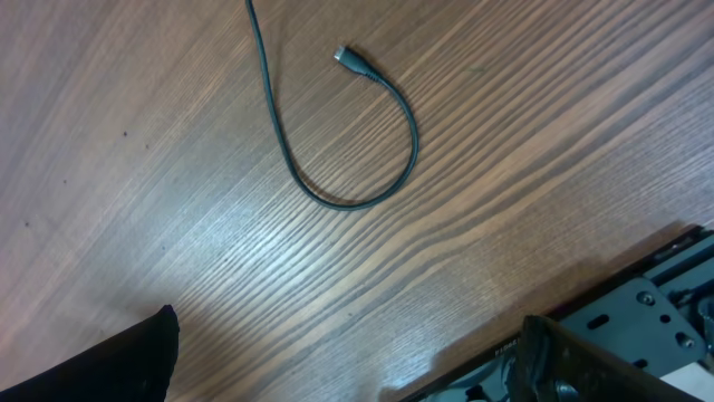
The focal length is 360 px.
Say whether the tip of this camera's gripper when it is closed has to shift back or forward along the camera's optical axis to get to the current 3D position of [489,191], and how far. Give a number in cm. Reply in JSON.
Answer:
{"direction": "forward", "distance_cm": 20.1}

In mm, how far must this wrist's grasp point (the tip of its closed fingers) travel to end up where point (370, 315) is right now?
263

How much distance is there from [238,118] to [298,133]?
0.068m

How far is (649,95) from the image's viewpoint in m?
0.253

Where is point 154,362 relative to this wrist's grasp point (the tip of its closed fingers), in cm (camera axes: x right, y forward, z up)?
(-4.6, -1.1, -0.3)

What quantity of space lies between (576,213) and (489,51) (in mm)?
143

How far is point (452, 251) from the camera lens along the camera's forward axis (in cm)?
31.3

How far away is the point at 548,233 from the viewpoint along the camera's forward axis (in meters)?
0.287

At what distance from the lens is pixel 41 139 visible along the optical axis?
0.450m

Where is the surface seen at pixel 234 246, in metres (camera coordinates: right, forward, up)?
(-0.125, 0.382, -0.049)

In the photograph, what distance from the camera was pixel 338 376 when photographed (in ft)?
1.204

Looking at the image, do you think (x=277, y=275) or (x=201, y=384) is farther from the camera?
(x=201, y=384)

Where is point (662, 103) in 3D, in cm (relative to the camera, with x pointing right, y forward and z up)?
(21.7, 25.2, 6.8)

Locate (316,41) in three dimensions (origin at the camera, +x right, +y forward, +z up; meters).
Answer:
(-0.033, 0.323, 0.141)

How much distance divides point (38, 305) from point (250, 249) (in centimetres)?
36.7

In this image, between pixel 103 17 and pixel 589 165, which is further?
pixel 103 17

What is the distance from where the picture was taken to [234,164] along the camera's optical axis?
368 millimetres

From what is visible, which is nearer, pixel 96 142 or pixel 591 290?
pixel 591 290

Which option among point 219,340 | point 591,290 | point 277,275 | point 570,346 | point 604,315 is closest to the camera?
point 570,346

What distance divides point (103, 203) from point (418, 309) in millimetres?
388

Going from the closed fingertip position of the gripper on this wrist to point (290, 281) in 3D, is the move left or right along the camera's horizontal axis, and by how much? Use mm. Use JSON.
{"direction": "left", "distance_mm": 63}

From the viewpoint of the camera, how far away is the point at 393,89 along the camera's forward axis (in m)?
0.305

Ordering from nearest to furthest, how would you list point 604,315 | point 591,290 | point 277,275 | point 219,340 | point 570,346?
1. point 570,346
2. point 604,315
3. point 591,290
4. point 277,275
5. point 219,340

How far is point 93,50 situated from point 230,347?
0.369 metres

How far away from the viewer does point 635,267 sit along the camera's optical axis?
0.272 m

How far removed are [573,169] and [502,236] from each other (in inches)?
2.91

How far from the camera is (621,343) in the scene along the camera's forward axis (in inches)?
10.11
